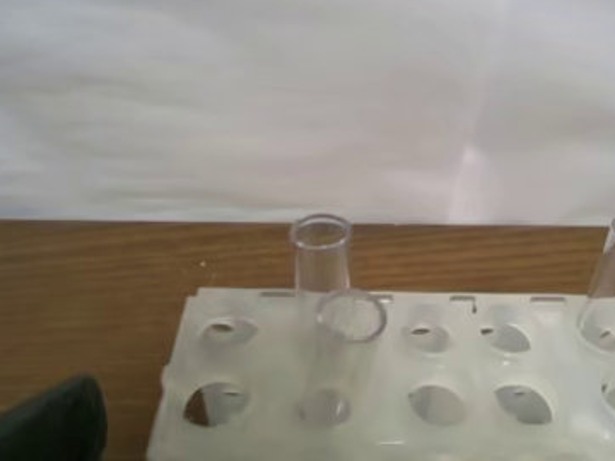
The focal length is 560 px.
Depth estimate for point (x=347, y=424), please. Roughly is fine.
about 17 centimeters
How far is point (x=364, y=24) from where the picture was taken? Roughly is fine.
about 28 centimeters
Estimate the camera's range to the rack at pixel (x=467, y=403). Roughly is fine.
about 16 centimeters
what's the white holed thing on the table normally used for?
Holding test tubes upright
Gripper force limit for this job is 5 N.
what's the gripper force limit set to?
The gripper force limit is 5 N.
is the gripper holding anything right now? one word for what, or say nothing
Nothing
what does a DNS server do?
It translates domain names into IP addresses.
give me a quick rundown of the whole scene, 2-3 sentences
A white plastic rack with two rows of round holes sits on a brown wood-grain surface, with clear glass-like tubes standing in some of the holes. Another clear tube is partly cut off at the right edge, and a dark blurry shape shows at the lower left. The background is a plain white sheet or wall.
